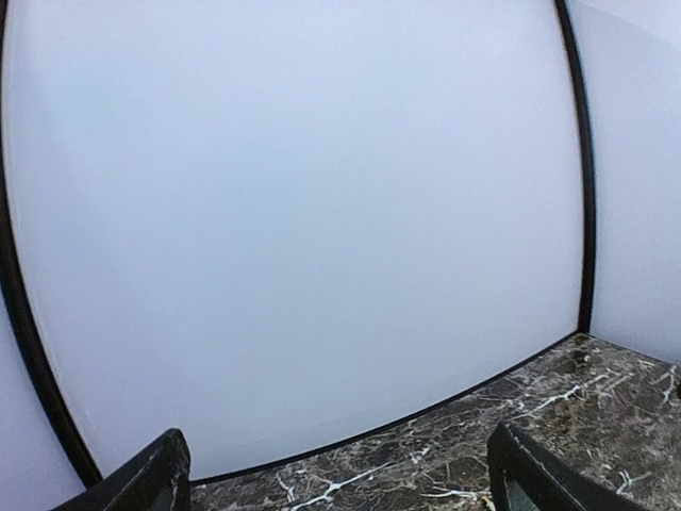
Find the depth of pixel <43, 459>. 350 mm
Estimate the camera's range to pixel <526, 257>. 734 mm
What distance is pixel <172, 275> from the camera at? 485 mm
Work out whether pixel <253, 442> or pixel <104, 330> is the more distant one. Pixel <253, 442>
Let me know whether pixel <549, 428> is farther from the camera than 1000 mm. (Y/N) N
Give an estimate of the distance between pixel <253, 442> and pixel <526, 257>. 670 mm
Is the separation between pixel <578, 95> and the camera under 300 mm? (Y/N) N
